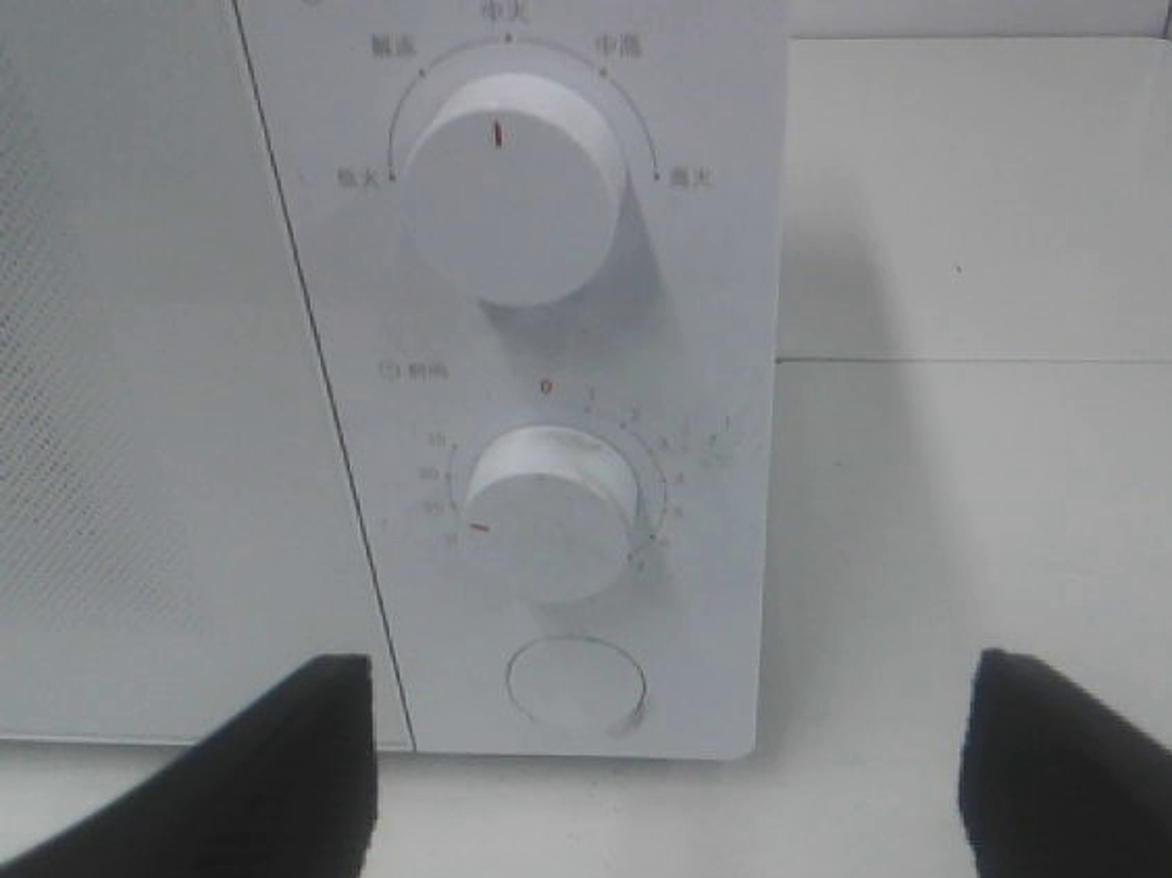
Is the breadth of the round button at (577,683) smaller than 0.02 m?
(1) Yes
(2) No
(2)
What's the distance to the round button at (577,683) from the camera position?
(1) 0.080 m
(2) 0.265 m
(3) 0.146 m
(2)
